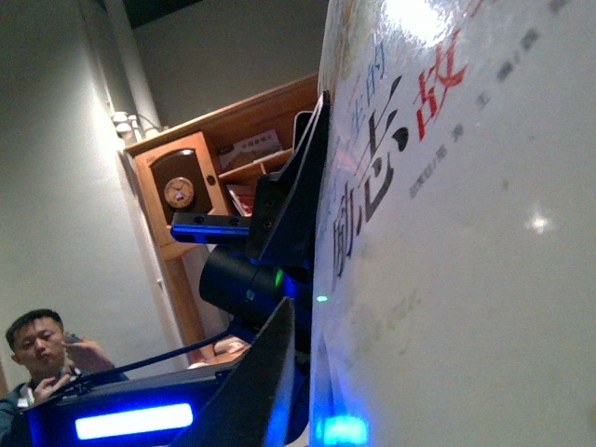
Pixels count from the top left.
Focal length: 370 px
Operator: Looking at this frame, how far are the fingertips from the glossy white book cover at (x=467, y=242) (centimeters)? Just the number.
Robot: 4.8
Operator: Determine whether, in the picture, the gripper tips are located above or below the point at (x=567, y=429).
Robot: above
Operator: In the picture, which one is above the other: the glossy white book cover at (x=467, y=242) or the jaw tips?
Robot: the glossy white book cover at (x=467, y=242)
